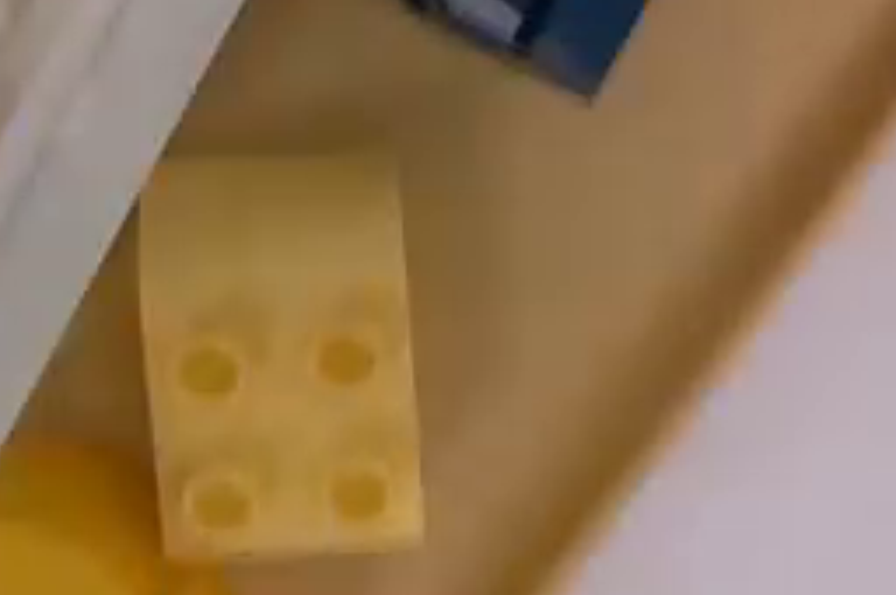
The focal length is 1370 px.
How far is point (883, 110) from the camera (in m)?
0.184
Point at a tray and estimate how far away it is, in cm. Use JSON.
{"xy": [649, 323], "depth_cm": 18.5}
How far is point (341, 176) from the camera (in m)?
0.168
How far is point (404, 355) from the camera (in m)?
0.165
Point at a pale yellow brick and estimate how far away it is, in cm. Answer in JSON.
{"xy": [285, 362], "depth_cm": 16.4}
